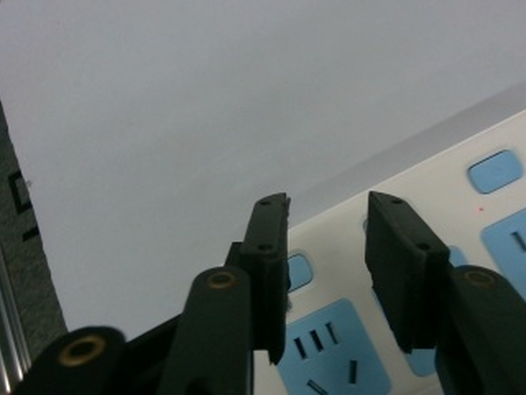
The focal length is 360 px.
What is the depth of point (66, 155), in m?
0.195
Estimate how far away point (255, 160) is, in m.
0.175
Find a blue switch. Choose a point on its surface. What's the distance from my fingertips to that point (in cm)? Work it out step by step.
Where the fingertips would meet: at (329, 221), depth ≈ 11.4 cm
Blue switch: at (495, 170), depth ≈ 12.7 cm
Forward = object depth − fingertip depth = 12.7 − 11.4 = 1.3 cm
Right of the fingertips ≈ 6.1 cm
Down from the fingertips ≈ -1.7 cm
Distance = √(forward² + right² + down²) = √(1.3² + 6.1² + (-1.7)²) = 6.5 cm
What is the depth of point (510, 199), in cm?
12.4
